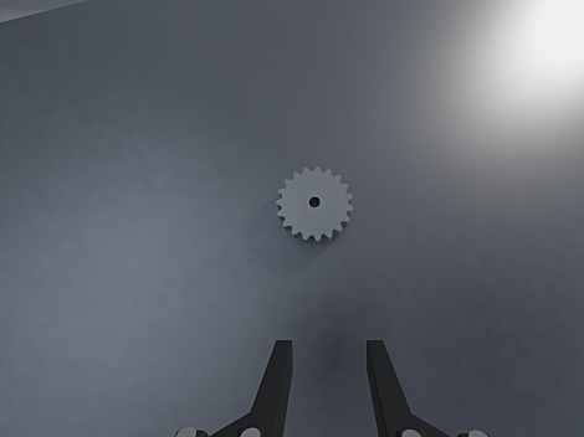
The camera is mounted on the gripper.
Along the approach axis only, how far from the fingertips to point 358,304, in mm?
101 mm
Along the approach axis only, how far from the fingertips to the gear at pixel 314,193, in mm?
120 mm
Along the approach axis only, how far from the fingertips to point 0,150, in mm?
148 mm
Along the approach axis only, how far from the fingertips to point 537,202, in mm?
136 mm
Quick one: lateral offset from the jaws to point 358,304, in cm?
2.1 cm right
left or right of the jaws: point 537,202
right
